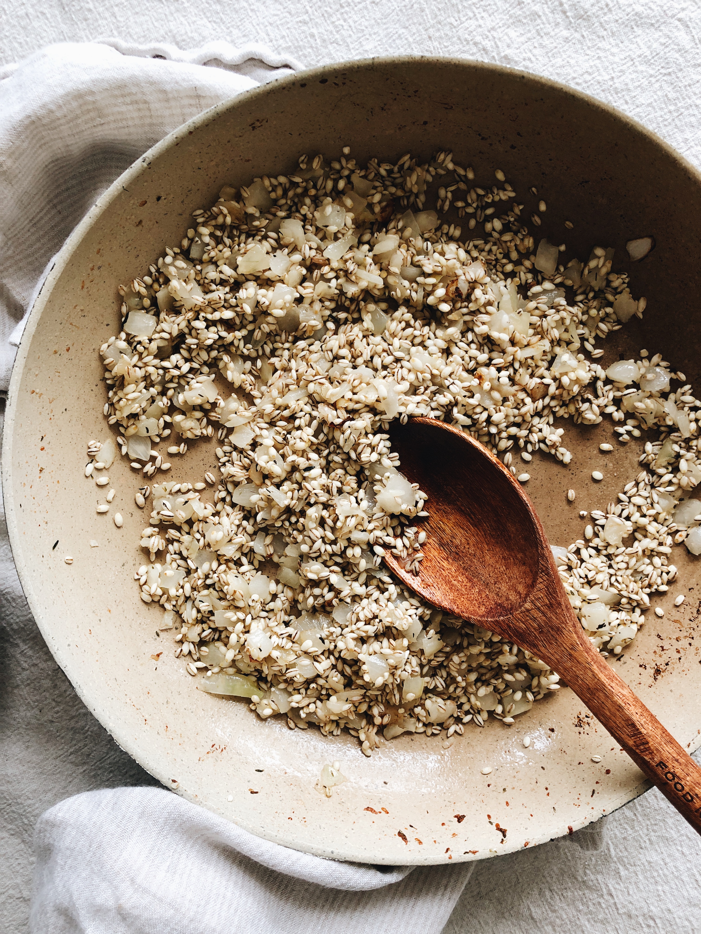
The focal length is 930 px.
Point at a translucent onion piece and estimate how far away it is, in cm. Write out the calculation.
Position in the image: (230, 685)
Opposite edges: (197, 683), (261, 689)
Size in pixels = √((261 − 197)² + (689 − 683)²) = 64 px
Real size ≈ 2.3 cm
Depth = focal length × real size ÷ size in pixels = 930 × 2.3 ÷ 64 = 33.4 cm
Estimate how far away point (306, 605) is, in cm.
33.1
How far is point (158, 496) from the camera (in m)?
0.336
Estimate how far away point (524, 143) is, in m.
0.326
